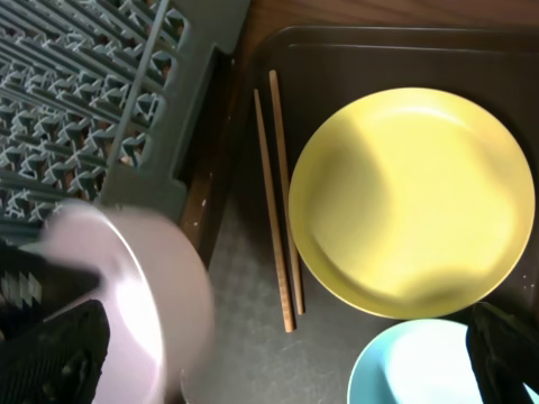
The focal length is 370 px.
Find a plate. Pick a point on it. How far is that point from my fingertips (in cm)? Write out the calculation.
Where the fingertips would meet: pixel (282, 333), depth ≈ 9.5 cm
Plate: pixel (412, 195), depth ≈ 30.4 cm
Ahead = object depth - fingertip depth = 30.4 - 9.5 = 20.9 cm
Right of the fingertips ≈ 10.9 cm
Down from the fingertips ≈ -3.8 cm
Total distance = √(ahead² + right² + down²) = √(20.9² + 10.9² + (-3.8)²) = 23.9 cm
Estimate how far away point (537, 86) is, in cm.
28.5
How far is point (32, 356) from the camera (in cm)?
6.9
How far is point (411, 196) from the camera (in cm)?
30.5
